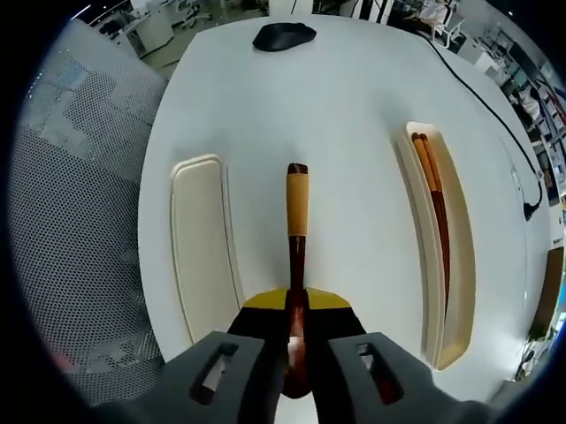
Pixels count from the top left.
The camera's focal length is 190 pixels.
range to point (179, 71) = 19.6 cm
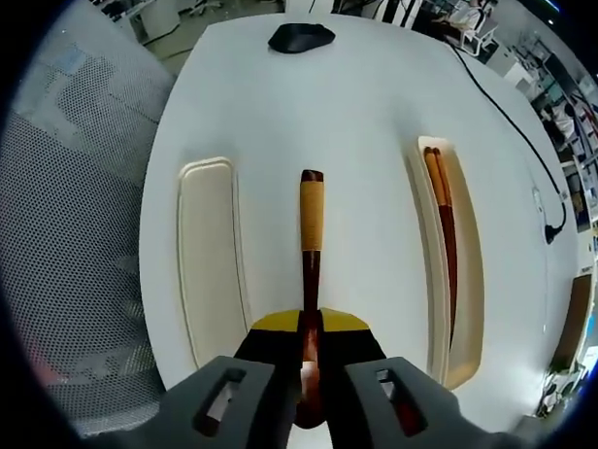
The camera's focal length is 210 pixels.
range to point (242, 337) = 13.3 cm
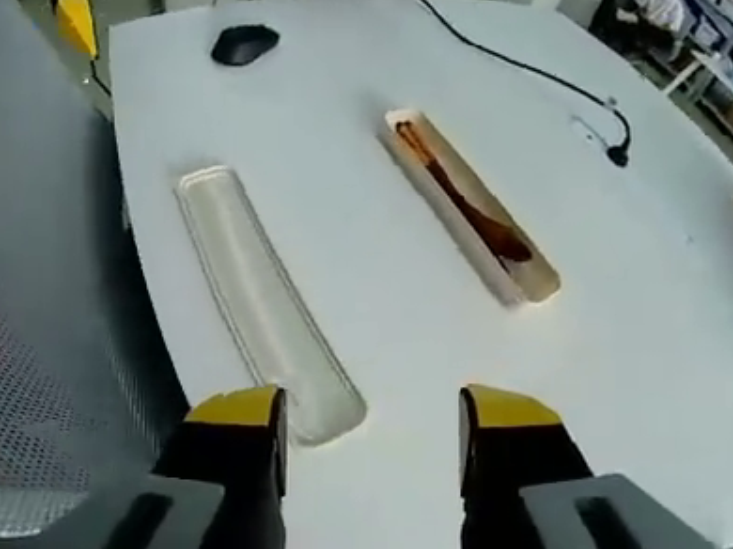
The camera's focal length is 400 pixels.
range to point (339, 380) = 26.0 cm
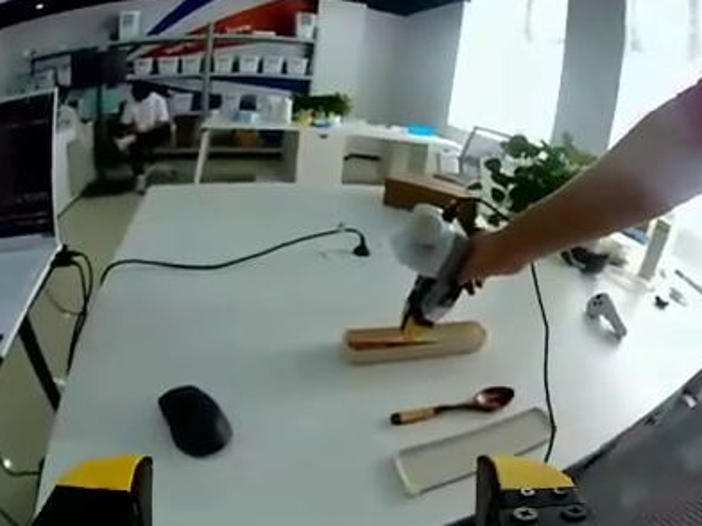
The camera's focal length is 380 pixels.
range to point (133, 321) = 52.6 cm
